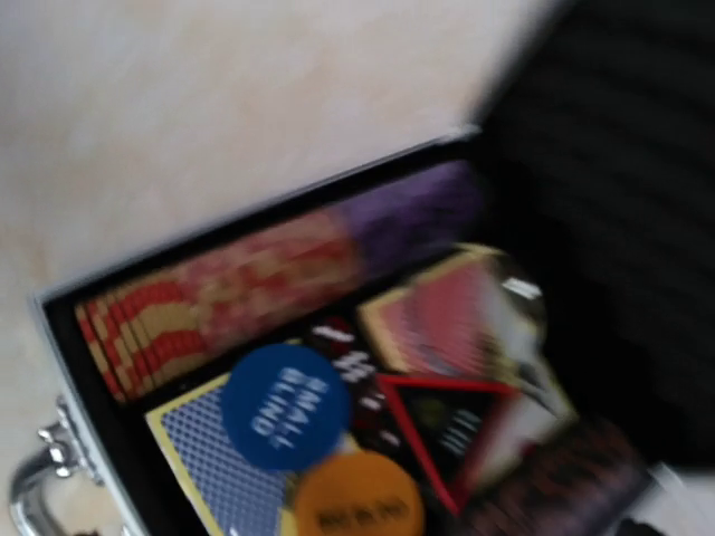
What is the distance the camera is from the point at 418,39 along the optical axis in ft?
1.14

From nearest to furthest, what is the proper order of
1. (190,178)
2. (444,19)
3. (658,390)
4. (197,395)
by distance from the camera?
1. (197,395)
2. (658,390)
3. (190,178)
4. (444,19)

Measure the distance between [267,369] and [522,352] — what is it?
114 mm

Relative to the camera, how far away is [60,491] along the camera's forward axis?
7.86 inches

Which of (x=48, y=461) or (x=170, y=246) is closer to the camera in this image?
(x=48, y=461)

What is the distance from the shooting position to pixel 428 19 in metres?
0.36

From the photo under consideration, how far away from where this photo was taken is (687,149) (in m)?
0.16

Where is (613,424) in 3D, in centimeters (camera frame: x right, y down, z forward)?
(11.7, 7.0, 23.7)

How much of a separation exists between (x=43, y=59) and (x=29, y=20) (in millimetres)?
30

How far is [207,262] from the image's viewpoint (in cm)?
20.9

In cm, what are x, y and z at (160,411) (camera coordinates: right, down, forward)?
(-7.0, 5.2, 20.0)

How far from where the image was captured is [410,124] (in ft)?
1.04

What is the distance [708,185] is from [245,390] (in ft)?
0.58

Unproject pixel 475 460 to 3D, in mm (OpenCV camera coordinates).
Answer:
(51, 79, 225)

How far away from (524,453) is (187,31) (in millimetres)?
274

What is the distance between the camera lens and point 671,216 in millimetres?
185

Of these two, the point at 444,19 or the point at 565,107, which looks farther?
the point at 444,19

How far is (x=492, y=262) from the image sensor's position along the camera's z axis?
0.846ft

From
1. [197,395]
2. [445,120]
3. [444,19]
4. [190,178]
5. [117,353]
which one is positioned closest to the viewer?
[117,353]

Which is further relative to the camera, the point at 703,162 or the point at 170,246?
the point at 170,246

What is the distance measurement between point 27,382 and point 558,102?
236 mm

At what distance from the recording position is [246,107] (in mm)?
288

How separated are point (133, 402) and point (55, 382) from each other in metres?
0.04
